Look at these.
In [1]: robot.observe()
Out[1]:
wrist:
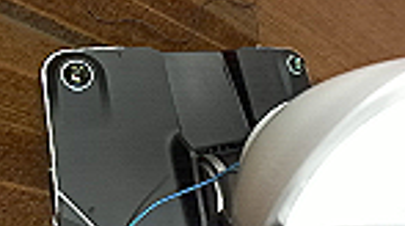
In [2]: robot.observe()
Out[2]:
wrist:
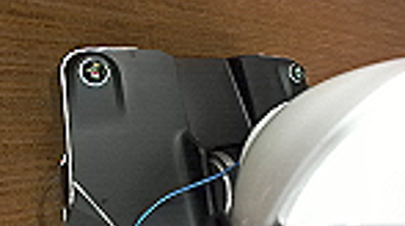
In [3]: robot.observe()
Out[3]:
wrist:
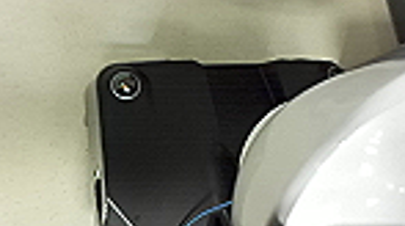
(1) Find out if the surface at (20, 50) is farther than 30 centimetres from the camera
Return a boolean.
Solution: True
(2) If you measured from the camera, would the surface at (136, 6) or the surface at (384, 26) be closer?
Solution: Pretty sure it's the surface at (136, 6).
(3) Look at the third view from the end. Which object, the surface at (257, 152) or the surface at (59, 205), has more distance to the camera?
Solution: The surface at (59, 205) lies farther out.
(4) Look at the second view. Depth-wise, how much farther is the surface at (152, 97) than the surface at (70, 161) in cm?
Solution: It's 9.5 centimetres farther away.
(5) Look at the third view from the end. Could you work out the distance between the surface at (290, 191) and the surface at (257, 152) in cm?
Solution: I get 3.6 centimetres.
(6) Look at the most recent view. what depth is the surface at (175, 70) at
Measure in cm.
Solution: The camera is 51.3 centimetres from the surface at (175, 70).
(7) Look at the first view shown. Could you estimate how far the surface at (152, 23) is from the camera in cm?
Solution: It's roughly 83.2 centimetres from the lens.
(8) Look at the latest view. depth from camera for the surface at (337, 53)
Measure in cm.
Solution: About 99.8 centimetres from the camera.
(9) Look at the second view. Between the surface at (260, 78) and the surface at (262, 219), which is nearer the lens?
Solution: The surface at (262, 219) is closer to the camera.
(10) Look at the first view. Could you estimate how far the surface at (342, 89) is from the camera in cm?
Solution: Around 12.4 centimetres.
